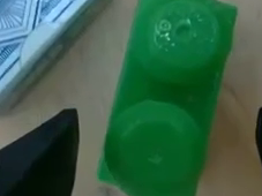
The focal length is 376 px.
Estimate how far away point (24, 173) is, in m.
0.067
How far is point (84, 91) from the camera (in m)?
0.134
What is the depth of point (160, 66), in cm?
9.4
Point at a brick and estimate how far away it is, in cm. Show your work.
Position in the image: (167, 111)
Edges: (117, 83), (215, 106)
Size in the image = sqrt((215 - 117)^2 + (106 - 83)^2) = 101 px
Physical size ≈ 2.7 cm
Depth = focal length * physical size / size in the image = 376 * 2.7 / 101 = 10.1 cm
